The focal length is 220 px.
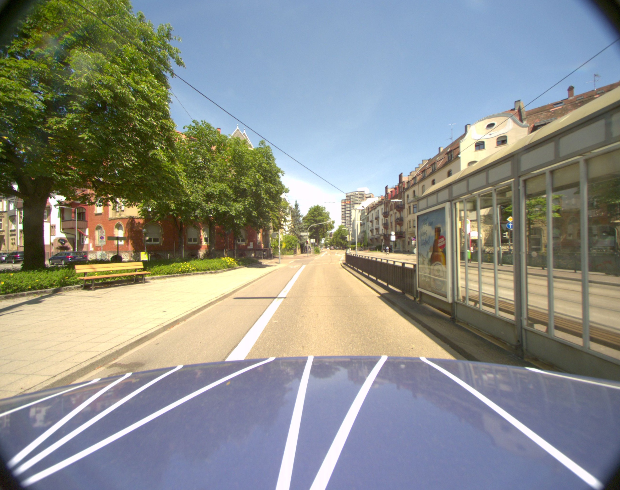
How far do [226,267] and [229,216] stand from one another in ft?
14.8

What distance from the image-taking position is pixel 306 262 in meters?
24.4

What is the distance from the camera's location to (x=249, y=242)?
3354 cm

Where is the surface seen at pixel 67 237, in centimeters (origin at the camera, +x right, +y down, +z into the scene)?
(-4022, -170, 3595)

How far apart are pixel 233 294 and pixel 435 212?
6923mm

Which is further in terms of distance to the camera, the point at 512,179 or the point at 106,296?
the point at 106,296

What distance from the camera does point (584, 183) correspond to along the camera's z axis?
200 cm

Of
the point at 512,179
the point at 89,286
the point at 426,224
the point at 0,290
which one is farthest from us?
the point at 89,286

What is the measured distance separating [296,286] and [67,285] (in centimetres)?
786

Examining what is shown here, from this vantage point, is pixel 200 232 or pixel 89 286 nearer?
pixel 89 286

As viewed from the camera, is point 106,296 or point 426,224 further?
point 106,296

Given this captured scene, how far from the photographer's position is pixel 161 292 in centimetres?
803

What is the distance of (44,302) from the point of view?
6336 millimetres

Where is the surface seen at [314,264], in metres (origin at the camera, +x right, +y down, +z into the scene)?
(0.35, 1.69, 21.38)

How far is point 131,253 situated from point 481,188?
31519 mm

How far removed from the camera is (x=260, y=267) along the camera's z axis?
63.6 feet

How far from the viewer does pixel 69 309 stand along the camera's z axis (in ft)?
18.8

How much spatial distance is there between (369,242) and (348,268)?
64.8 meters

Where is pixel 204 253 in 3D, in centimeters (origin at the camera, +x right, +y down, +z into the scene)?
(-1487, 91, 3031)

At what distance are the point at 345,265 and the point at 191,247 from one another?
2224cm

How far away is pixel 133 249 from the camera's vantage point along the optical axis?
2495cm

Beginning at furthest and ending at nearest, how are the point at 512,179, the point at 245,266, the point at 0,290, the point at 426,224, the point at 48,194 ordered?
the point at 245,266 > the point at 48,194 > the point at 0,290 > the point at 426,224 > the point at 512,179

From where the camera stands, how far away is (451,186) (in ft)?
13.7
